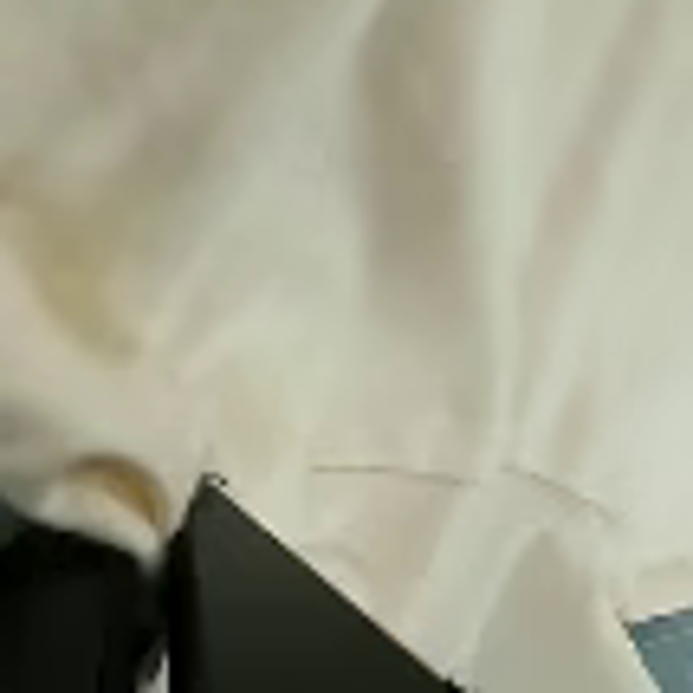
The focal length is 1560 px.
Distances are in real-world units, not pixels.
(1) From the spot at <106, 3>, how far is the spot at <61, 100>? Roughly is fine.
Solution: Around 1 centimeter
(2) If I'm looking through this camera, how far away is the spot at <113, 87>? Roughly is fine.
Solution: Around 15 centimeters
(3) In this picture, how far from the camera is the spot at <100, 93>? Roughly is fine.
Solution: Around 15 centimeters
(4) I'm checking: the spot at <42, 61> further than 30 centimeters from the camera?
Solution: No
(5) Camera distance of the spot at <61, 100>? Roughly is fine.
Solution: Around 15 centimeters
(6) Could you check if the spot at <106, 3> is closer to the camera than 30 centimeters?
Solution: Yes
